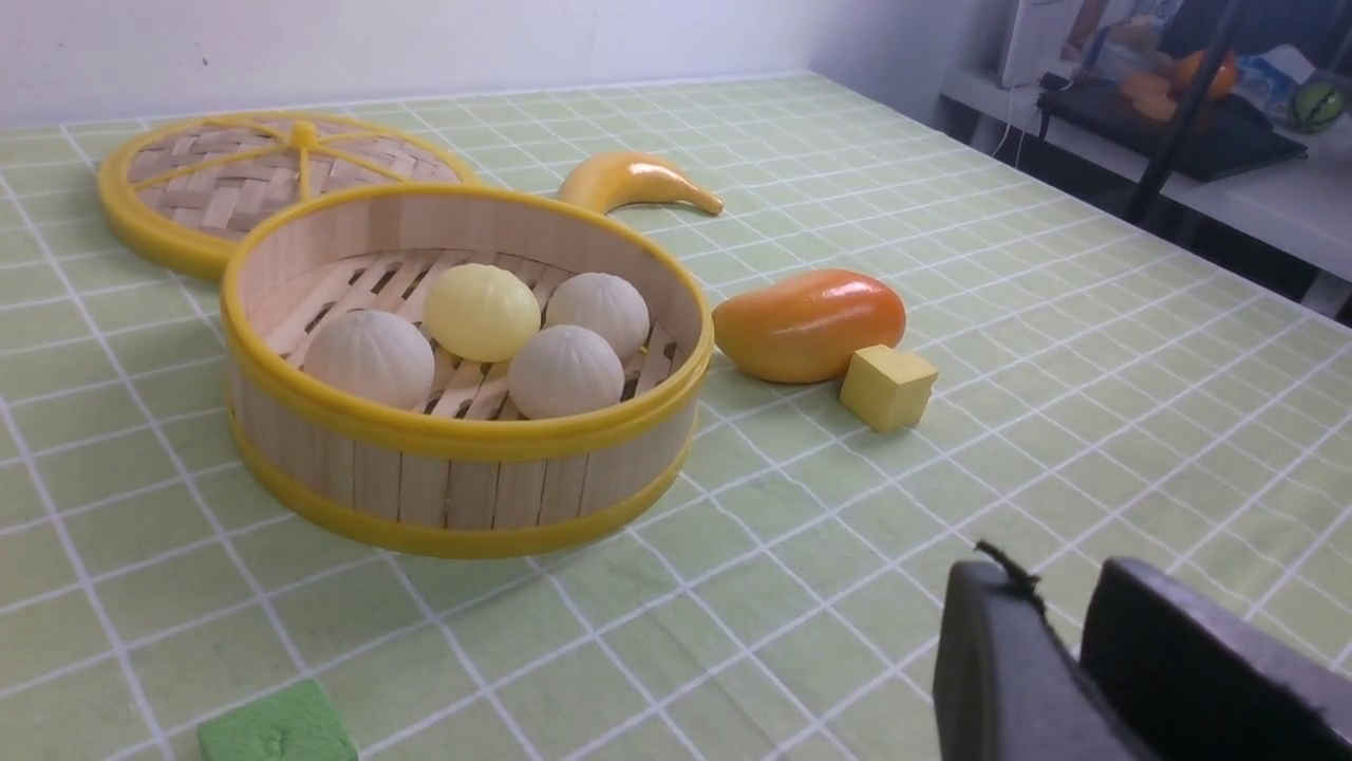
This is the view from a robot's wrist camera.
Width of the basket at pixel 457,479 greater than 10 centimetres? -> Yes
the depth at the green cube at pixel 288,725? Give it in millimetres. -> Approximately 281 millimetres
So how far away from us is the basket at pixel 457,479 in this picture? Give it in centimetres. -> Approximately 37.0 centimetres
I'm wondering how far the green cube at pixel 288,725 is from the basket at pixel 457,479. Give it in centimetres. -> Approximately 11.3 centimetres
